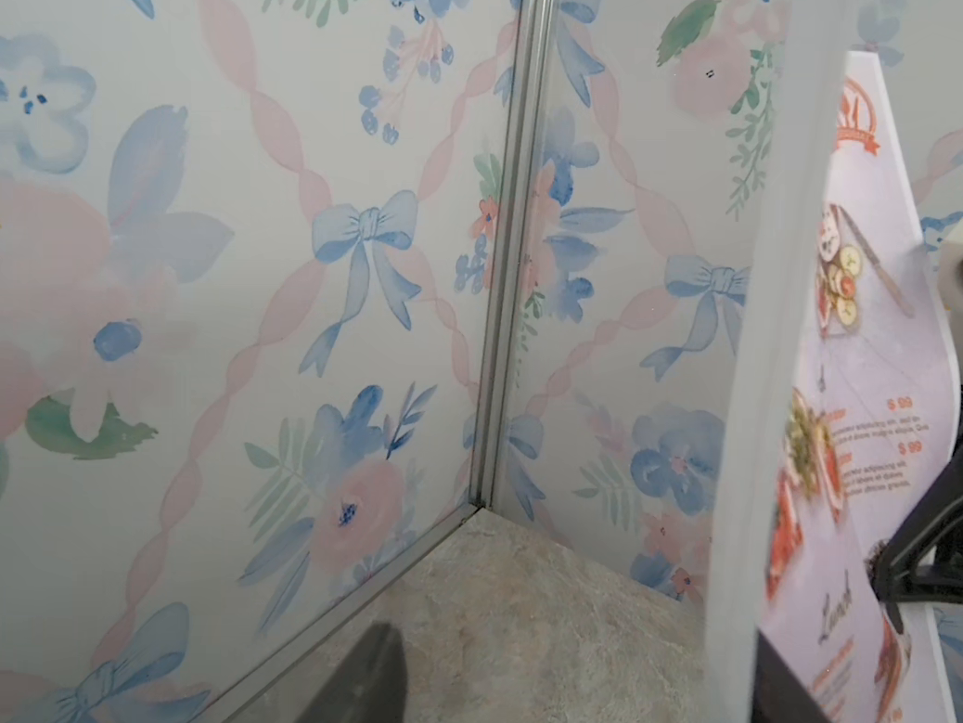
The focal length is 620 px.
(1) How far should you strafe to line up with the menu at (877, 380)?
A: right: 3.9 inches
B: left: 3.9 inches
Solution: A
(2) how far ahead of the gripper tips is the menu at (877, 380) along its axis
A: 2.4 inches
B: 6.7 inches
C: 4.0 inches
D: 11.3 inches
Solution: C
